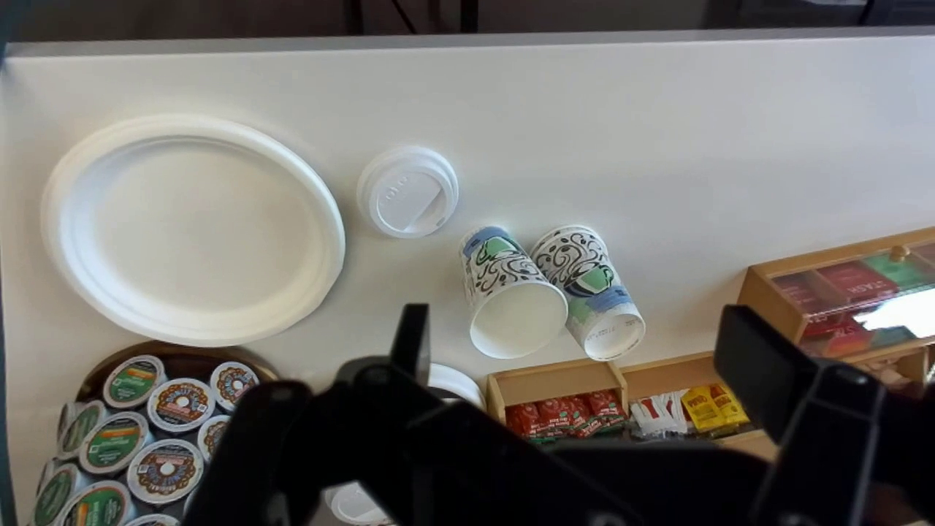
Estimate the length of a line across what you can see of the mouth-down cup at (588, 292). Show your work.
True span ≈ 14.0 cm
Edges: (557, 229), (620, 355)
Span in pixels = √((620 - 557)² + (355 - 229)²) = 141 px
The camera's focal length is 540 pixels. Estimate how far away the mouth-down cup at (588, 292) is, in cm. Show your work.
Depth = focal length · true span / span in pixels = 540 · 14.0 / 141 = 53.6 cm
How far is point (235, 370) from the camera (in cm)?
51.6
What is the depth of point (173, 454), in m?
0.42
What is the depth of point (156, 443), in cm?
42.8
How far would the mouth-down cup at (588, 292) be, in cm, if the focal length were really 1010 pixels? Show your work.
Depth = focal length · true span / span in pixels = 1010 · 14.0 / 141 = 100.3 cm
